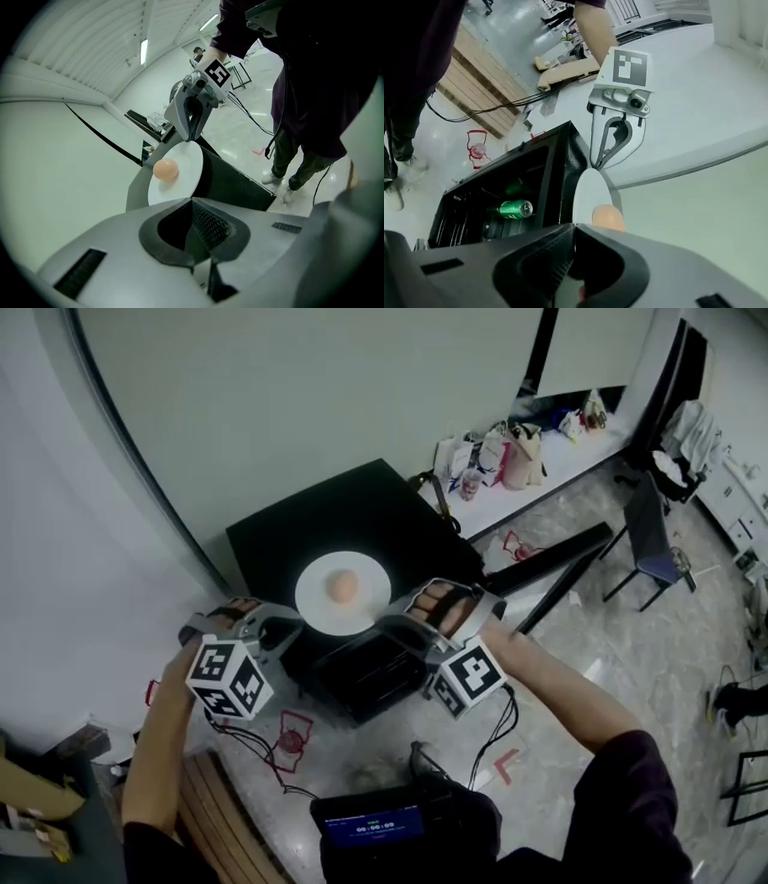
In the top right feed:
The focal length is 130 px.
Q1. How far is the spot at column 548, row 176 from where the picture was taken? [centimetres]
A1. Estimated at 15.3 centimetres.

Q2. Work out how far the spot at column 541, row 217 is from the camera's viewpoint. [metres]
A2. 0.124 metres from the camera.

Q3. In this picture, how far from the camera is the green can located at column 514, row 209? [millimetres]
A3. Estimated at 371 millimetres.

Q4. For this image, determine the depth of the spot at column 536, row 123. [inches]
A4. Close to 63.0 inches.

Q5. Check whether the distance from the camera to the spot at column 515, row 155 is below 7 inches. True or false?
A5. false

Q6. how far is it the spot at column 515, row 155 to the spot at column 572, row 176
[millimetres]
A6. About 151 millimetres apart.

